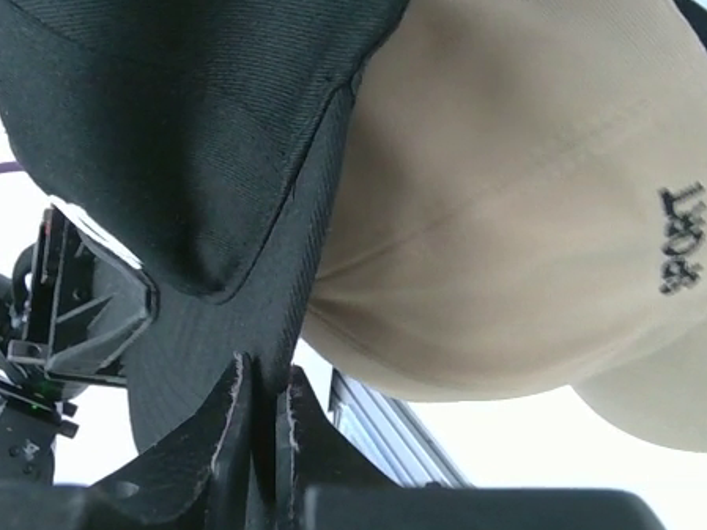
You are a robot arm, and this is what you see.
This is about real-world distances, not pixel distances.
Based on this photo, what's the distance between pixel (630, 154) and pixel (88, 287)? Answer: 10.2 inches
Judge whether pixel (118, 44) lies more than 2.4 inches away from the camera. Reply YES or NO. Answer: YES
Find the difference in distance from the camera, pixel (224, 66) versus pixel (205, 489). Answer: 2.3 inches
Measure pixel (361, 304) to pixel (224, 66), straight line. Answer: 3.0 inches
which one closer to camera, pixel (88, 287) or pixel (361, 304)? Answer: pixel (361, 304)
